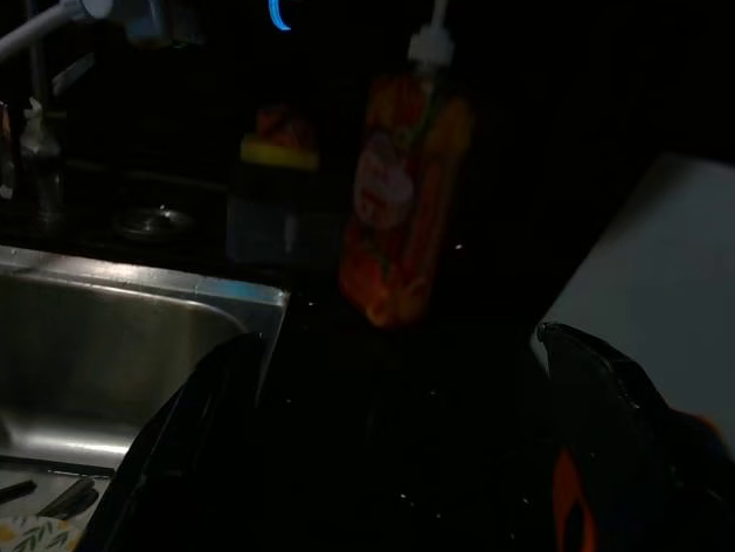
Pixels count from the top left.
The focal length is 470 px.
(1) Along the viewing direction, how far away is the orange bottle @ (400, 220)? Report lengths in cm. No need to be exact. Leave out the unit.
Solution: 39
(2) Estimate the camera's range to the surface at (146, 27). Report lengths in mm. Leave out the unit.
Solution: 344
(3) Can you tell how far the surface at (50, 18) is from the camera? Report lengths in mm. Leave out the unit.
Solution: 342
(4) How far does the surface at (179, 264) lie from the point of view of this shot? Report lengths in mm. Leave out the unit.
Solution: 496
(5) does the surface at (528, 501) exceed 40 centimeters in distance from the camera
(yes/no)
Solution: no
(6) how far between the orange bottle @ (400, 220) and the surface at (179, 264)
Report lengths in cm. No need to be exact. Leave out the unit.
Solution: 25
